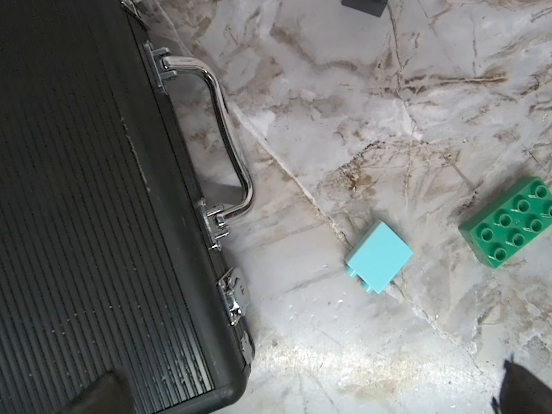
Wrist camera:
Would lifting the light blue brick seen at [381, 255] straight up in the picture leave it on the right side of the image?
Yes.
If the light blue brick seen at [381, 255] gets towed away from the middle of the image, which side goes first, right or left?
Right.
